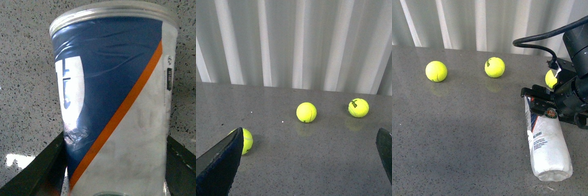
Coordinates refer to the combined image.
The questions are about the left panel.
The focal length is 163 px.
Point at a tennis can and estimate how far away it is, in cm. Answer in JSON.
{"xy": [117, 102], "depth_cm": 7.0}
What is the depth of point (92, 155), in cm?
7.4
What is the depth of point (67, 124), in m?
0.079
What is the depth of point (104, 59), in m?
0.068
